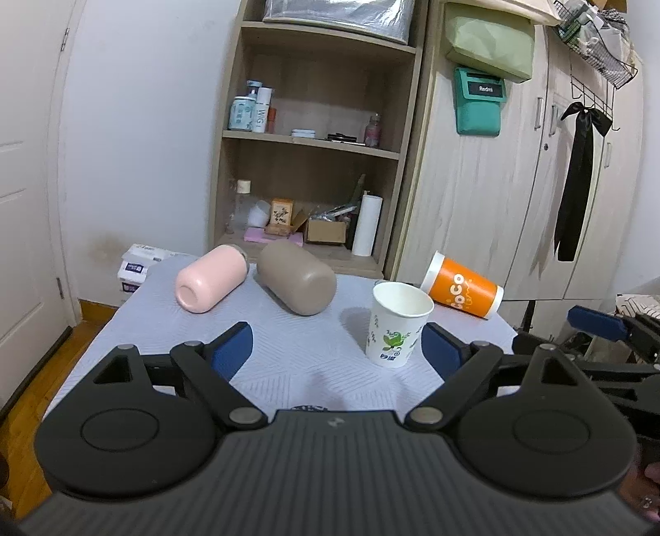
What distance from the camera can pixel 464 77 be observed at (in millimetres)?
608

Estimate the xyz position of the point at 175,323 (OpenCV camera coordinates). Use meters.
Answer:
(-0.190, 0.080, 0.330)

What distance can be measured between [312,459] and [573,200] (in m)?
0.967

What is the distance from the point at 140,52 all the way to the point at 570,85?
5.084 feet

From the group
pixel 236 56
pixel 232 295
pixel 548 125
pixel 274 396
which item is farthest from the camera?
pixel 548 125

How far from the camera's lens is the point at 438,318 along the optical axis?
45.9cm

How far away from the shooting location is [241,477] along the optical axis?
42 mm

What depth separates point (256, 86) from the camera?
0.746 m

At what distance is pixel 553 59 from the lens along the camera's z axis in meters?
0.628

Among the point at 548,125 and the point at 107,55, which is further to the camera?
the point at 107,55

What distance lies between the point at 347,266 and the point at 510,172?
541 millimetres

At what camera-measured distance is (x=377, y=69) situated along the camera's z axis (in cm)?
88.6

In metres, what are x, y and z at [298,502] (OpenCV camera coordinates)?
(-0.006, 0.040, 0.038)

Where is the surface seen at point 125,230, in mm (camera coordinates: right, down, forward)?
(-872, -110, 1077)

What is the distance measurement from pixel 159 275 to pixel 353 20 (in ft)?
2.383

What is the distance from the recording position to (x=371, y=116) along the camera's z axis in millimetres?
970

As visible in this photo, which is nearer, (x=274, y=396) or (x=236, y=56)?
(x=274, y=396)

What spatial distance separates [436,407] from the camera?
0.206 ft

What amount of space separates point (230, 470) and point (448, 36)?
0.803m

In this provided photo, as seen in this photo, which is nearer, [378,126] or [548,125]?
[548,125]

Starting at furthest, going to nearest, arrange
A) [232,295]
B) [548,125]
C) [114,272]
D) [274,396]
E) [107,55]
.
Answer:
1. [114,272]
2. [107,55]
3. [548,125]
4. [232,295]
5. [274,396]

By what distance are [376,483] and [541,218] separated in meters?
1.019

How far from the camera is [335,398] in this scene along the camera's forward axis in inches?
10.75
